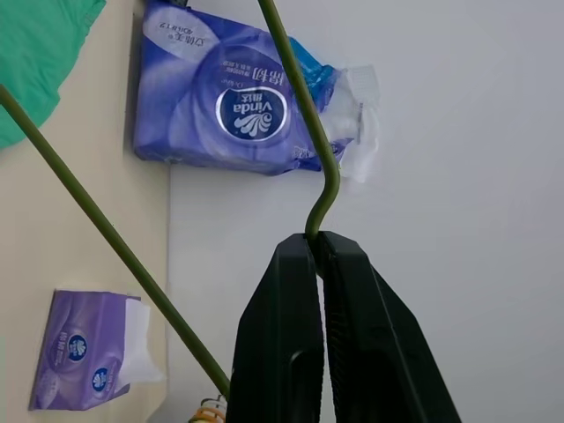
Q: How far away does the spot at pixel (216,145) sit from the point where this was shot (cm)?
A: 55.0 centimeters
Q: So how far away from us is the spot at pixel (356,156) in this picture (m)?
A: 0.657 meters
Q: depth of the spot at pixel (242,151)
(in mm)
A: 568 millimeters
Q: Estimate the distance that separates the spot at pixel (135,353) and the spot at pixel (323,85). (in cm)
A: 54.1 centimeters
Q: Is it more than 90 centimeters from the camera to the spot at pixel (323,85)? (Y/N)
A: N
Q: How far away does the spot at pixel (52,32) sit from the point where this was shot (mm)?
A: 338 millimeters
